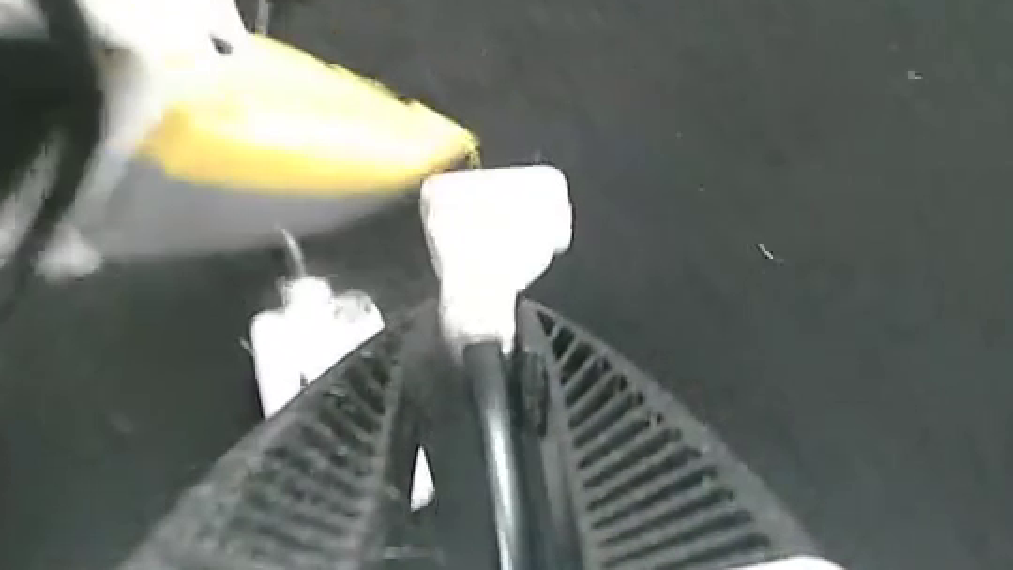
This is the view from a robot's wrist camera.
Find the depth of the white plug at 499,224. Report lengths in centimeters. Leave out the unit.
12.6
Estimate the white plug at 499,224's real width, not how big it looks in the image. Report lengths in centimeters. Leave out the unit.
1.8
